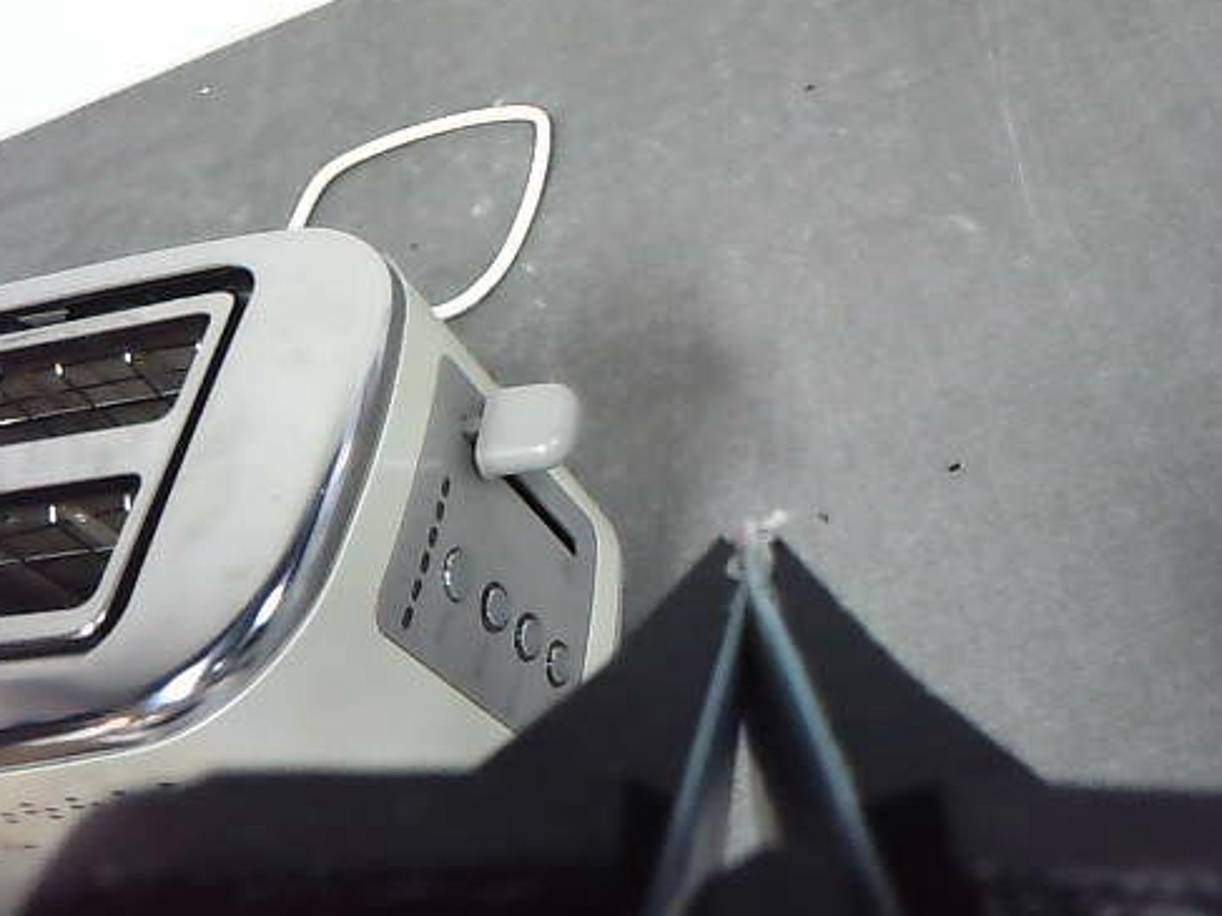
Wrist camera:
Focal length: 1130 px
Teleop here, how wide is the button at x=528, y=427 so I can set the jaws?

approx. 1.1 inches

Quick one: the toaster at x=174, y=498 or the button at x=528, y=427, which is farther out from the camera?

the button

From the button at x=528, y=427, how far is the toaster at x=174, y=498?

approx. 3.5 inches

